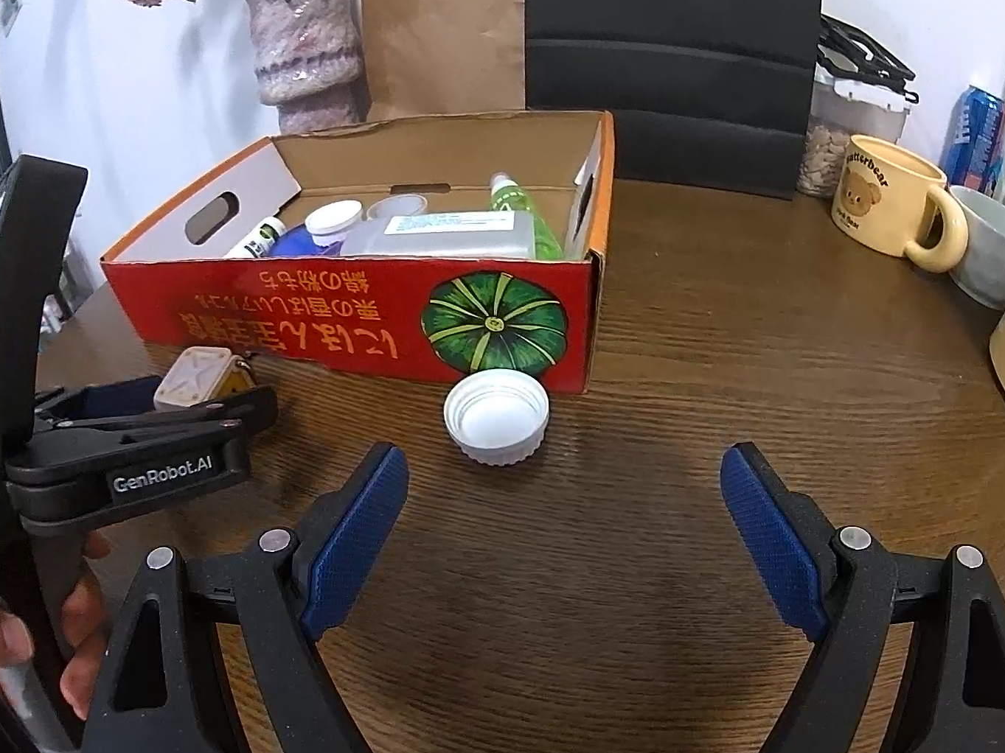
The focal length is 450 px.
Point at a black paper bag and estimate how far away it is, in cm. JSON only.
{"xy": [672, 5], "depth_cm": 29.4}
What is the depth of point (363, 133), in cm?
34.3
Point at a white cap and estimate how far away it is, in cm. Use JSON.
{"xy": [496, 414], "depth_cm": 16.9}
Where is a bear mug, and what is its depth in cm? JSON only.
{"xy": [889, 198], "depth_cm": 27.4}
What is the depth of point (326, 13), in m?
0.346
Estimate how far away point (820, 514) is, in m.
0.076
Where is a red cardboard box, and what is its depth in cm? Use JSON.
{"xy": [418, 317], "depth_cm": 17.2}
